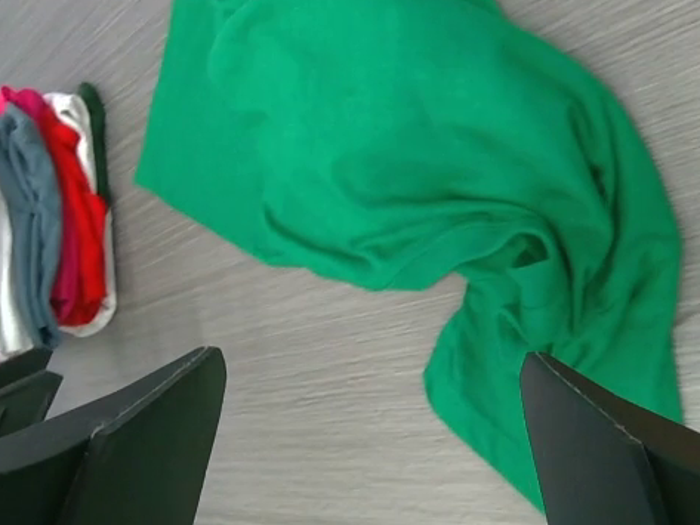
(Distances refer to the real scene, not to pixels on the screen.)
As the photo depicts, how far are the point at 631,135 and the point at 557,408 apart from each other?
189mm

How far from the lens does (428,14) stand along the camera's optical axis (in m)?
0.285

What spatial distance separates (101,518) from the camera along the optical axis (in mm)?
85

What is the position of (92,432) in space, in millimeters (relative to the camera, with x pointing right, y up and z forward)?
(-38, -25, 86)

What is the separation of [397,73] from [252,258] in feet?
0.659

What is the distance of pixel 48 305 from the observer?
0.514 meters

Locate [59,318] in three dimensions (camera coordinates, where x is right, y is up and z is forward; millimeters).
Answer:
(-259, -51, 527)

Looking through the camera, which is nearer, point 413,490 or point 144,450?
point 144,450

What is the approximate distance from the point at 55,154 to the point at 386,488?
41.6 cm

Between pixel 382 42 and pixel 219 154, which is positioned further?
pixel 219 154

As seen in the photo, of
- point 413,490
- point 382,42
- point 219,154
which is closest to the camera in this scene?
point 382,42

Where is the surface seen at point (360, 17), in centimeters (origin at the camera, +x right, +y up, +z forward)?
(0.6, 12.5, 30.1)

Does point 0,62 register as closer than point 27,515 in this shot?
No

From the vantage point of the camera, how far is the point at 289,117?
34.5 centimetres

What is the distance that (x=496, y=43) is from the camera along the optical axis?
273mm

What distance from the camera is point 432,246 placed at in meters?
0.319

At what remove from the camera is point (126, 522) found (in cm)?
9.3

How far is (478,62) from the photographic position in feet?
0.888

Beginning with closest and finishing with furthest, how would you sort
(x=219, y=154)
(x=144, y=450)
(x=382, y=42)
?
(x=144, y=450) → (x=382, y=42) → (x=219, y=154)

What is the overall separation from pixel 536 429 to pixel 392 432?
24.2 centimetres

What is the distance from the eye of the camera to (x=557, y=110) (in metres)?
0.260

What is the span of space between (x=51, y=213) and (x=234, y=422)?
251 millimetres

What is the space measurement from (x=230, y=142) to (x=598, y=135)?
27.8cm
